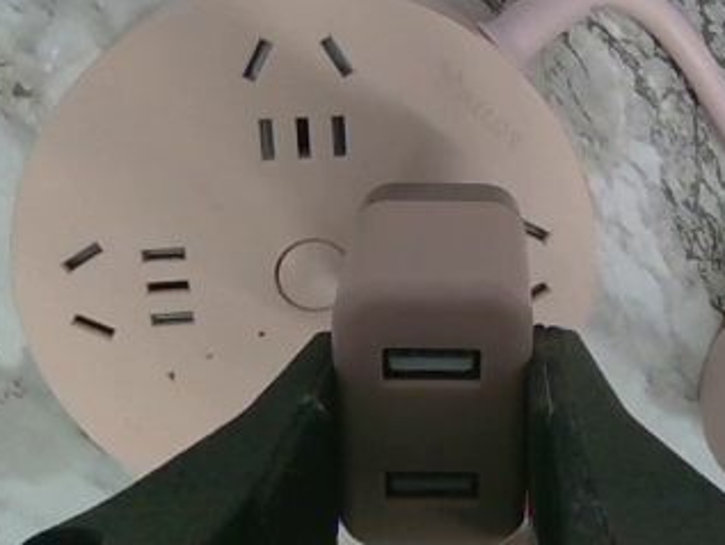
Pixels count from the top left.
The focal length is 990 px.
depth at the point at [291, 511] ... 8.5 cm
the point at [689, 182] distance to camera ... 21.4 cm
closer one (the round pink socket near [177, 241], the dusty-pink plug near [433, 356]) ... the dusty-pink plug
